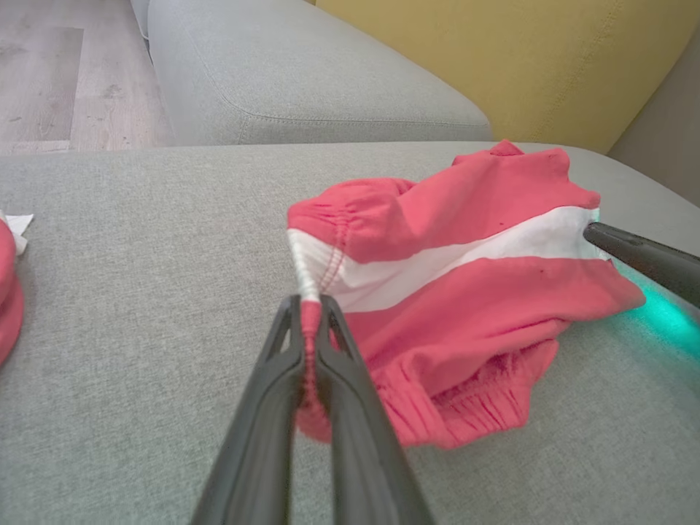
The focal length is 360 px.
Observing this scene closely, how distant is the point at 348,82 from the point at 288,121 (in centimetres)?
16.6

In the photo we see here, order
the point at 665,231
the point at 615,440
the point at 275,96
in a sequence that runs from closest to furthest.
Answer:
the point at 615,440, the point at 665,231, the point at 275,96

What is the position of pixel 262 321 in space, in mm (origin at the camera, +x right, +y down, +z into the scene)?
(-46, 31, 182)

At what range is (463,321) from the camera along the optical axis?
0.542 ft

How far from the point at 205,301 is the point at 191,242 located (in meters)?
0.049

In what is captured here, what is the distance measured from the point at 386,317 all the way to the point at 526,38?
81.2cm

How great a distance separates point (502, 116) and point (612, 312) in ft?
2.168

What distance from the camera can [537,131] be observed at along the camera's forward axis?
76.2 cm

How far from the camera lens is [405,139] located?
2.078 ft

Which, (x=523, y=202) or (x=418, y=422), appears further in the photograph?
(x=523, y=202)

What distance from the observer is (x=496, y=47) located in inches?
30.93

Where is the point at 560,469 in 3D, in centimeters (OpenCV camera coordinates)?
(10.0, 9.9, 17.4)

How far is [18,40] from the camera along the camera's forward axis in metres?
1.328

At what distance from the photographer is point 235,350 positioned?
6.53 inches

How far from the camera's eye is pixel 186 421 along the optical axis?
13.7 cm

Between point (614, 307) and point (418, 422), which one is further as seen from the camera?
point (614, 307)

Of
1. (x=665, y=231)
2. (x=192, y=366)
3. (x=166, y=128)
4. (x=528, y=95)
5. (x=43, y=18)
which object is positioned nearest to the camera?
(x=192, y=366)

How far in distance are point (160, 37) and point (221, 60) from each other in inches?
21.23

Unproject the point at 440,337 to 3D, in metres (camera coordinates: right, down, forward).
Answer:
(0.038, 0.032, 0.156)

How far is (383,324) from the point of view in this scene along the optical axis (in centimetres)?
14.6

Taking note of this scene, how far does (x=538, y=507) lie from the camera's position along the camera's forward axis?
0.519 feet

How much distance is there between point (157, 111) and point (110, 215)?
1154mm

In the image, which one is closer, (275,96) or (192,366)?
(192,366)
